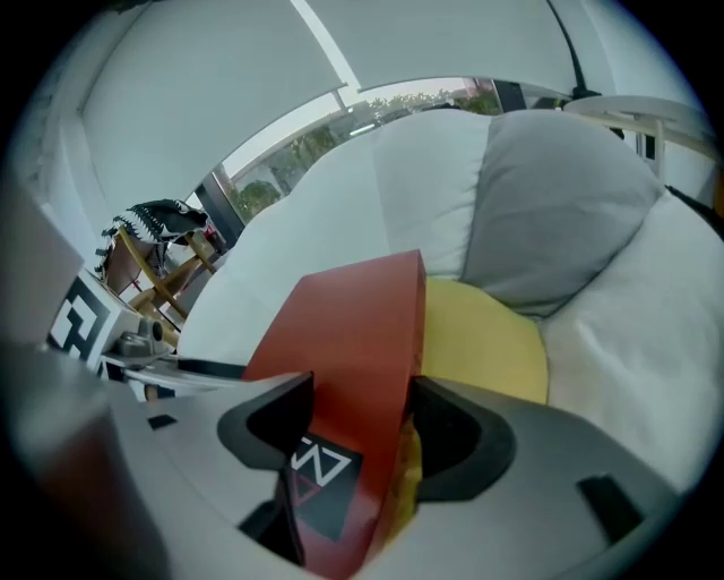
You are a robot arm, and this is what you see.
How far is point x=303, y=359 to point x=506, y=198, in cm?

26.8cm

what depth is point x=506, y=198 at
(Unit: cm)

15.5cm

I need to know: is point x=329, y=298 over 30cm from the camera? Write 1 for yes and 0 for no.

0

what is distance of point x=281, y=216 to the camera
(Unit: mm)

368mm

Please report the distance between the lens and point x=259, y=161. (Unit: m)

0.647m

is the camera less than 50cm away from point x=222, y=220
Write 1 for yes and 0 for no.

0

